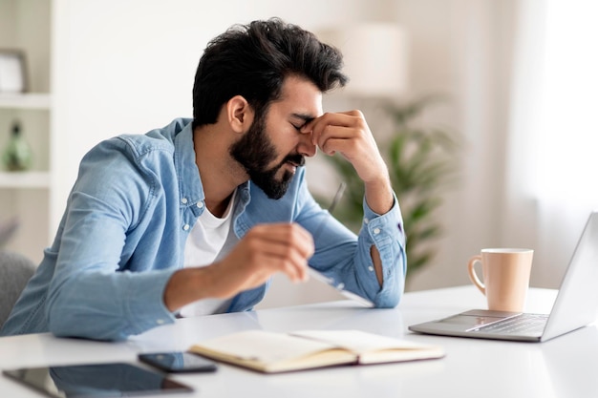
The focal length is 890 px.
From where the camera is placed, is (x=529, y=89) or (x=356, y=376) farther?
(x=529, y=89)

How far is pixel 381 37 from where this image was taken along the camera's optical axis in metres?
3.69

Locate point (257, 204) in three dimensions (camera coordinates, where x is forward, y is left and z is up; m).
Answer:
(1.93, 0.09, -0.01)

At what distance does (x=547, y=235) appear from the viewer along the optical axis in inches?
138

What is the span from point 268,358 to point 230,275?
0.37ft

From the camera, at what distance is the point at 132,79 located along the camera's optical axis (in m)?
3.52

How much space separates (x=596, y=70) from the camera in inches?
131

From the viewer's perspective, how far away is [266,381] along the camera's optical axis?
104cm

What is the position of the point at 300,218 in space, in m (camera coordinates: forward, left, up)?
(2.04, 0.00, -0.04)

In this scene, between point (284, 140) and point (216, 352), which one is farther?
point (284, 140)

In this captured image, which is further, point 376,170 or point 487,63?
point 487,63

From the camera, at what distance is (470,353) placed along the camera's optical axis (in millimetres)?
1259

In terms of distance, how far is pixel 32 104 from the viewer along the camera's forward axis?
3.07m

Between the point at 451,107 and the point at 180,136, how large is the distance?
2376 millimetres

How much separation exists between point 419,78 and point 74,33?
1.58 meters

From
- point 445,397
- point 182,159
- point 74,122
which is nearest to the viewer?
point 445,397

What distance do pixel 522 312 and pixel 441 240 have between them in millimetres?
2419

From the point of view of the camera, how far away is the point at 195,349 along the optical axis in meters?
1.19

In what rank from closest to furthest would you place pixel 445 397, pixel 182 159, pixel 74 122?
pixel 445 397 < pixel 182 159 < pixel 74 122

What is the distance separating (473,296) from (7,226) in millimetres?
1922

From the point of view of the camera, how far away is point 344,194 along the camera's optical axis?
12.4 feet

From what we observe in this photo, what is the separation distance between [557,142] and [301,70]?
1937 mm

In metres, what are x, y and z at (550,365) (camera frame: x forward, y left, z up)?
(1.20, -0.34, -0.22)
